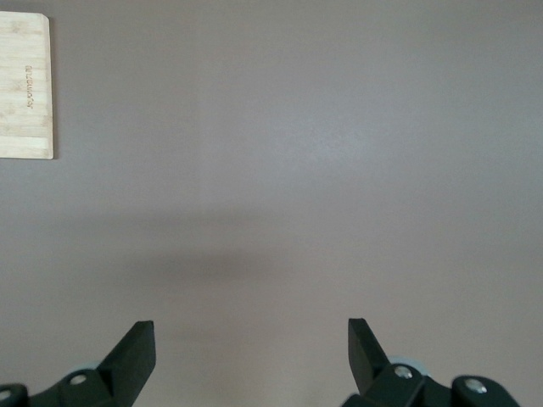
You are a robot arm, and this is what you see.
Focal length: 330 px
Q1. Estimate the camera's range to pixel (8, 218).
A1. Approximately 58.3 cm.

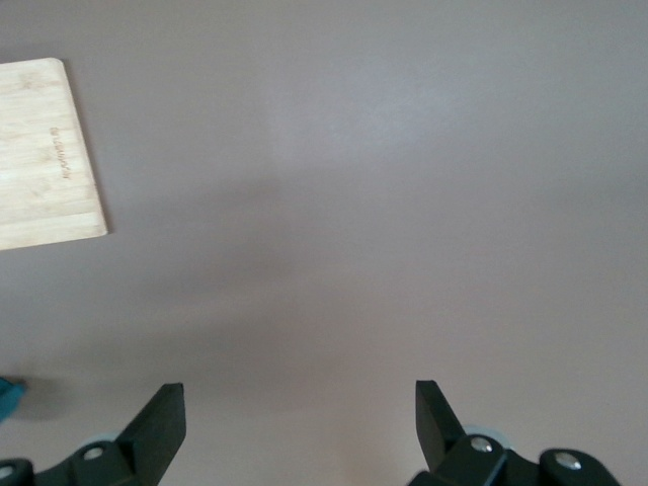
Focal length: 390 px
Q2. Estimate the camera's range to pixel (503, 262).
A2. Approximately 59.5 cm.

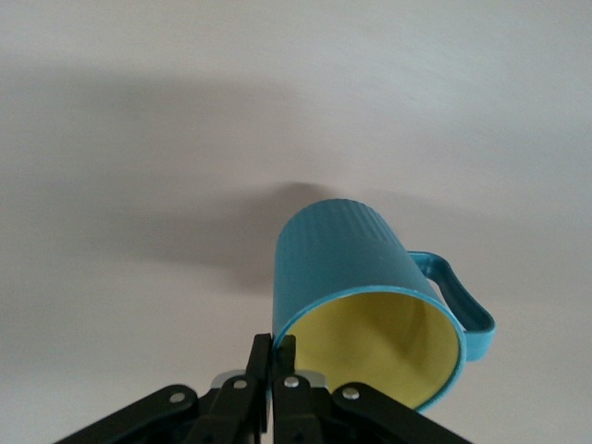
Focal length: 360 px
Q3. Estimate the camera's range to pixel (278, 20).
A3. Approximately 22.4 cm.

